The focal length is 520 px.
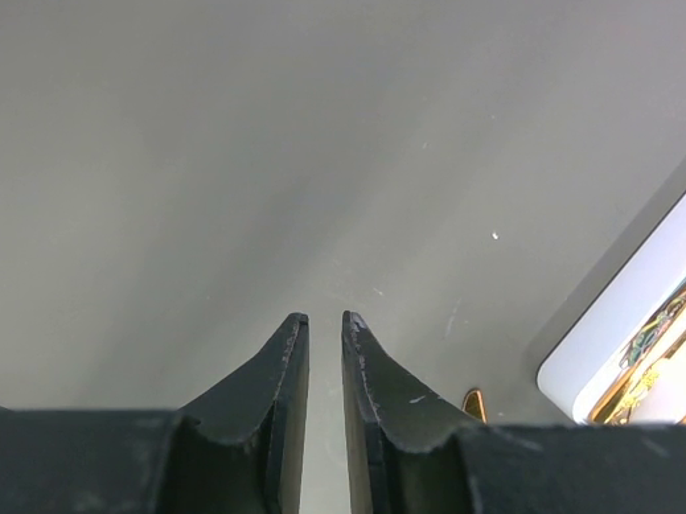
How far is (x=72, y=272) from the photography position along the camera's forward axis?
24.7 cm

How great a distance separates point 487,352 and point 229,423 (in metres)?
0.27

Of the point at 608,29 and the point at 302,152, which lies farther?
the point at 608,29

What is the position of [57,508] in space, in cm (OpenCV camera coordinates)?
(-1.7, 1.5, 3.0)

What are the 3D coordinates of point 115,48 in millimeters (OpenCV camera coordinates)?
(-102, -93, 225)

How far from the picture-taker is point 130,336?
263mm

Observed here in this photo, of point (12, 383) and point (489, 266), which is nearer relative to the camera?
point (12, 383)

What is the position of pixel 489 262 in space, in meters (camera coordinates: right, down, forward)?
(0.084, 0.003, 0.302)

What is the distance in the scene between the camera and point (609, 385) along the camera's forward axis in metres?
0.34

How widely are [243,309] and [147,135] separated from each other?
3.95 inches

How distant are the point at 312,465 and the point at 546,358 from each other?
0.16 metres

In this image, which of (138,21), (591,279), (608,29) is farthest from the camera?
(591,279)

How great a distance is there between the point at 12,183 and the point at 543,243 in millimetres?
282

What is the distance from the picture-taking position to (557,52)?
0.28 metres

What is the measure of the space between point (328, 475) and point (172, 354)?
0.12 meters

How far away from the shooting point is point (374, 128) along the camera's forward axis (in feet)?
0.87

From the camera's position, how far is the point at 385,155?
0.27 meters

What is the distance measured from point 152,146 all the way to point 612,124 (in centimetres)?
24.9

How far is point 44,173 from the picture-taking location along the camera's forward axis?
232 mm

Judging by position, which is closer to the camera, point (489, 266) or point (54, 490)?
point (54, 490)

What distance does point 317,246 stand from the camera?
27.4 centimetres

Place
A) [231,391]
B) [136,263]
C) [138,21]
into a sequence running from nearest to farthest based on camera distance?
[231,391] → [138,21] → [136,263]

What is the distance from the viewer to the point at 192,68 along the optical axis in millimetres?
235
